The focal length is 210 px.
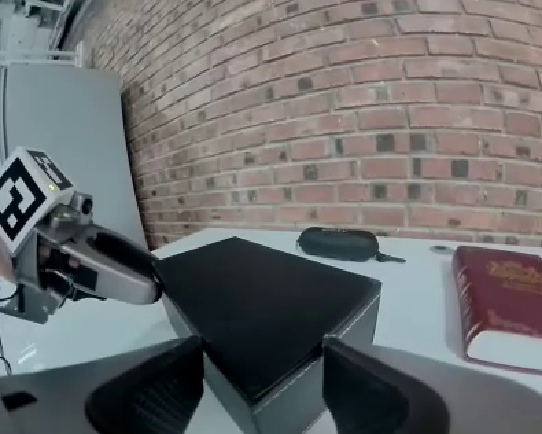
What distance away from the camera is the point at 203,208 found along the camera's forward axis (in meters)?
0.768

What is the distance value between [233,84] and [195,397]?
0.722 metres

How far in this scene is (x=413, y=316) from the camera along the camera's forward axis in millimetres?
216

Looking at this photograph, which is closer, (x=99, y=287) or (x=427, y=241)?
(x=99, y=287)

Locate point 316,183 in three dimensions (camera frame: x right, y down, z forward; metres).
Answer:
(0.123, -0.092, 0.559)

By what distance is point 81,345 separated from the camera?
19.2 cm

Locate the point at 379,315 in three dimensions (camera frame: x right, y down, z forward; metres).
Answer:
(0.141, 0.124, 0.232)

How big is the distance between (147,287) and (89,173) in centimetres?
82.9

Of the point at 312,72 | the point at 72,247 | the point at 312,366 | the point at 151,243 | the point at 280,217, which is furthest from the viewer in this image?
the point at 151,243

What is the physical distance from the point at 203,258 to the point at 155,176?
862 millimetres

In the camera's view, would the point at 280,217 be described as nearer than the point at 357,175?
No

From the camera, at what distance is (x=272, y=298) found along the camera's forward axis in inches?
4.59

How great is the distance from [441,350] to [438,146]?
1.456ft

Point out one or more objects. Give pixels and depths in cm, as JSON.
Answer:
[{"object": "box", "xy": [266, 305], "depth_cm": 11.2}]

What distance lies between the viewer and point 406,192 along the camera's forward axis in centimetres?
46.0

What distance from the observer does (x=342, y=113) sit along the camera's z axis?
1.591ft

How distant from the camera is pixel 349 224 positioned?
543mm

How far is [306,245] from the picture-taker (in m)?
0.423
